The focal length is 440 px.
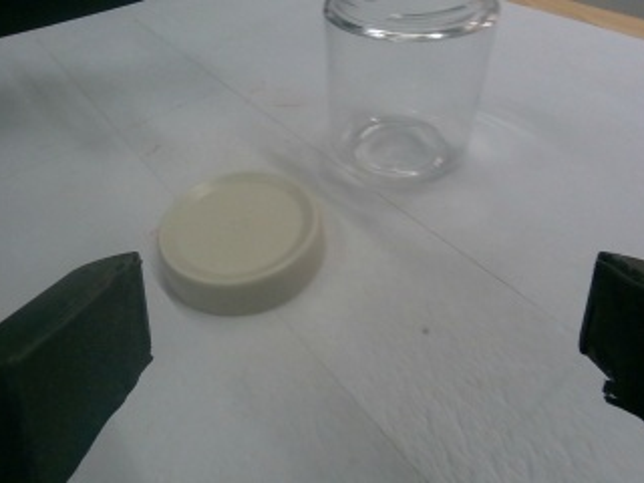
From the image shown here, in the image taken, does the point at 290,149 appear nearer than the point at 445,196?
No

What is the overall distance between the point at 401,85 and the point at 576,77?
0.635 ft

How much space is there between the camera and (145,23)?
0.446 metres

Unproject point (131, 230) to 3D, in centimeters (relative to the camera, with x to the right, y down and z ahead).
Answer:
(-10.7, -0.6, 24.7)

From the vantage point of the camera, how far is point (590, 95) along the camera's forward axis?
1.033ft

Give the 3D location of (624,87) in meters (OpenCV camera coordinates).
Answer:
(0.224, -0.114, 0.320)

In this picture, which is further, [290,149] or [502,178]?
[290,149]

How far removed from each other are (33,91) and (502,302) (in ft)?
1.281

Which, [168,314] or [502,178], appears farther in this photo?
[502,178]

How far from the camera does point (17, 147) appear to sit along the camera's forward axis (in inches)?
12.11

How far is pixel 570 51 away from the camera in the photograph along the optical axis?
36.2 cm

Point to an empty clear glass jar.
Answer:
(409, 85)

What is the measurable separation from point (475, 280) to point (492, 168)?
9.0cm

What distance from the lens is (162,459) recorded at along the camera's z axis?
0.539 feet

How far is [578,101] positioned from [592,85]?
0.094 feet

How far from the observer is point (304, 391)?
0.588 ft

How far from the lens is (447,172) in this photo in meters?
0.267

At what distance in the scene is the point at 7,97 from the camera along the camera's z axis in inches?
13.97
